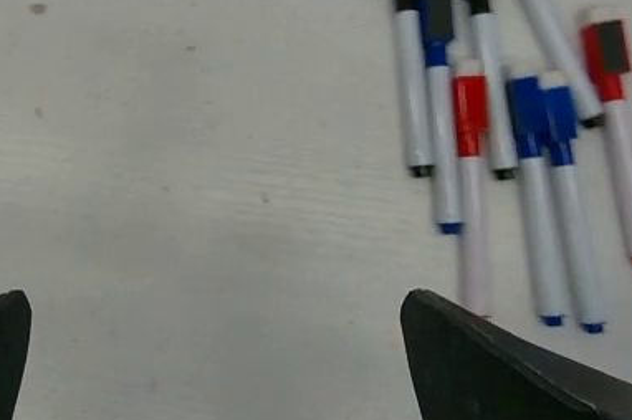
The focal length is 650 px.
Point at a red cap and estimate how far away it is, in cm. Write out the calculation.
Position in the image: (469, 83)
Edge pixels: (470, 62), (470, 154)
Size in the image = 154 - 62 = 92 px
Physical size ≈ 4.0 cm
Depth = focal length · physical size / size in the image = 650 · 4.0 / 92 = 28.3 cm
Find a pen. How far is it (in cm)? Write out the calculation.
Position in the image: (561, 129)
Edge pixels: (552, 71), (589, 331)
Size in the image = √((589 - 552)² + (331 - 71)²) = 263 px
Physical size ≈ 11.2 cm
Depth = focal length · physical size / size in the image = 650 · 11.2 / 263 = 27.7 cm
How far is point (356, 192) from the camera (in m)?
0.28
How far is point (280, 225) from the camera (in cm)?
28.3
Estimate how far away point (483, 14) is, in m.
0.28
